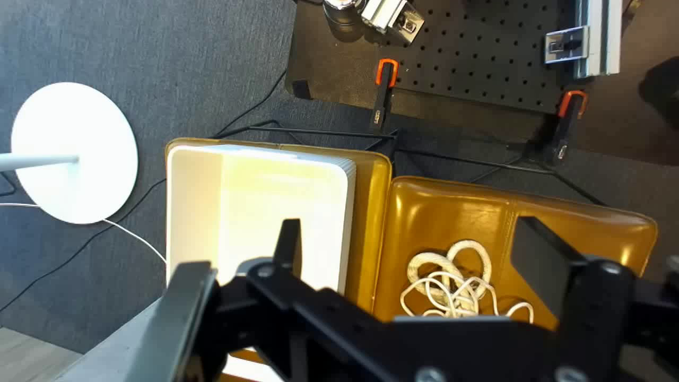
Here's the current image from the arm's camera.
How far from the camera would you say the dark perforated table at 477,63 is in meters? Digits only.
0.572
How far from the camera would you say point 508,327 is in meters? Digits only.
0.095
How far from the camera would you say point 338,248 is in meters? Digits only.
0.569
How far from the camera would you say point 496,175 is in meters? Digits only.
1.334
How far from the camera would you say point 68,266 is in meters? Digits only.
1.751
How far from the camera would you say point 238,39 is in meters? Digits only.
1.464
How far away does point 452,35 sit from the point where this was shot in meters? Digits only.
0.571
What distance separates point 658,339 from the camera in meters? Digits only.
0.114
